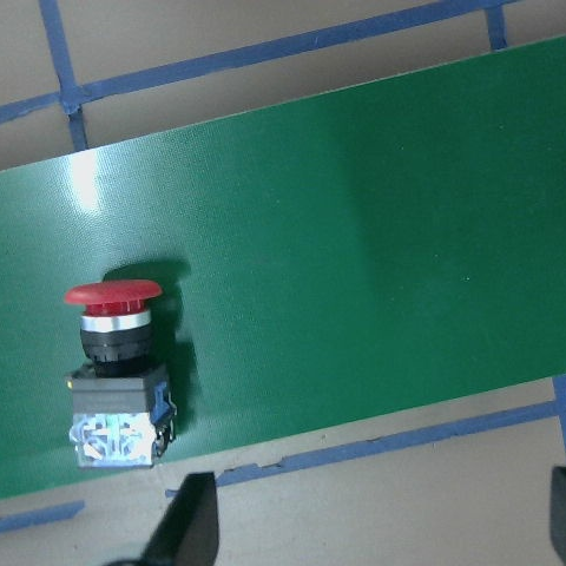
gripper aperture needed for the red button @ (107, 297)?
1.5 cm
At what distance from the camera does the red button @ (107, 297) appear?
23.4 cm
